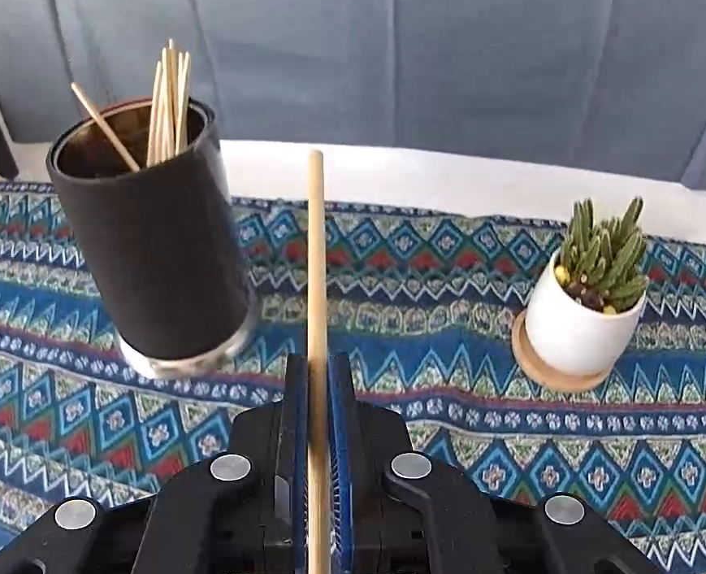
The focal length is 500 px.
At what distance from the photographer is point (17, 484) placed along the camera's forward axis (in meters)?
0.265

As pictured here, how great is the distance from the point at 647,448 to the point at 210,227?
323mm

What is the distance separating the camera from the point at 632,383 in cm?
32.6

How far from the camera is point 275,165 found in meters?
0.547

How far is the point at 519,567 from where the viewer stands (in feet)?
0.233

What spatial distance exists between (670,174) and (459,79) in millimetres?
269

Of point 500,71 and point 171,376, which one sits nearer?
point 171,376

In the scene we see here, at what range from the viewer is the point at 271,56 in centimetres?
46.8

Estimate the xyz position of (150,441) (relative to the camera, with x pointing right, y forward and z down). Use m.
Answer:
(-0.131, 0.300, 0.104)

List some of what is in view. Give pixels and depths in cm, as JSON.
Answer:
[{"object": "cup", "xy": [158, 234], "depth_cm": 26.1}, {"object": "succulent", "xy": [591, 291], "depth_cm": 29.4}]

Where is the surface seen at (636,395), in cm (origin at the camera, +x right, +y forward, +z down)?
(20.8, 31.8, 8.2)

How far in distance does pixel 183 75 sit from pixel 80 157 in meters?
0.086

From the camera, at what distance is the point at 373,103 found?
489mm

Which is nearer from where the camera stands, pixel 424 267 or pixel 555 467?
pixel 555 467

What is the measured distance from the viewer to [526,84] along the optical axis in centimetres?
44.1

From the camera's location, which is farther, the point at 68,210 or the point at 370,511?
the point at 68,210

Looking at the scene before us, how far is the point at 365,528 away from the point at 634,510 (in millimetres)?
278

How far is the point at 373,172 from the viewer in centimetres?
53.5
